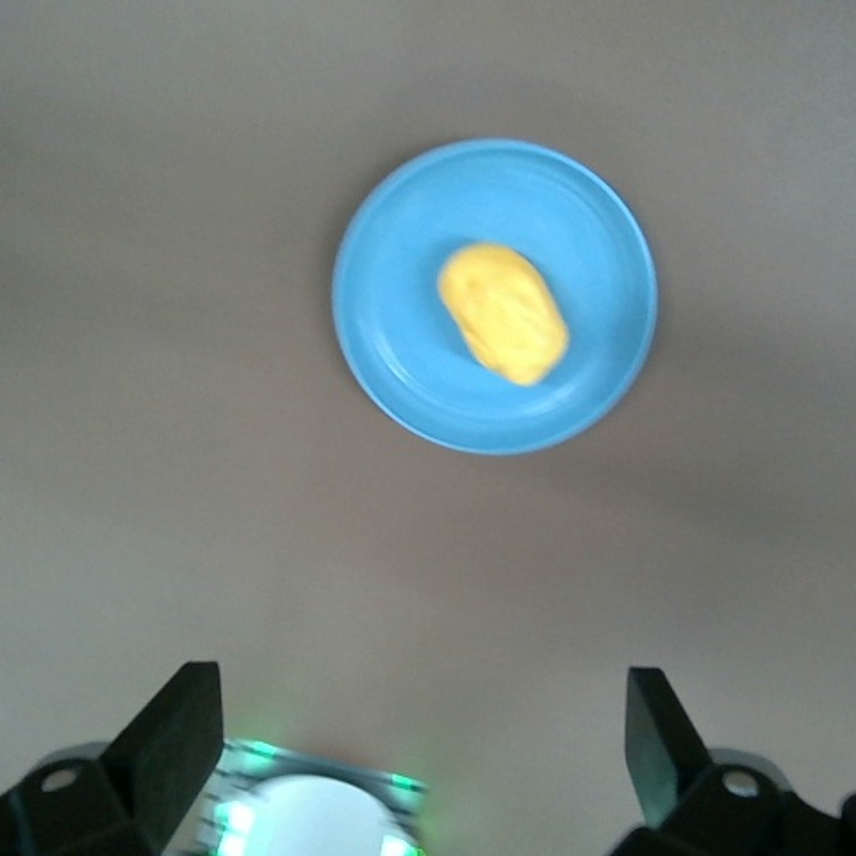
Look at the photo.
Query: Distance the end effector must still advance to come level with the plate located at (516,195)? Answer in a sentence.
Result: Depth-wise, along the approach, the plate lies in front of the fingers by 10.7 inches.
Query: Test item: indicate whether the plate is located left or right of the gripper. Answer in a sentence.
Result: Measured against the claw, the plate lies right.
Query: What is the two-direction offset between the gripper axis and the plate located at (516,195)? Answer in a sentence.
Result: The in-plane displacement from the gripper axis to the plate located at (516,195) amounts to 1.5 inches right and 6.7 inches up.
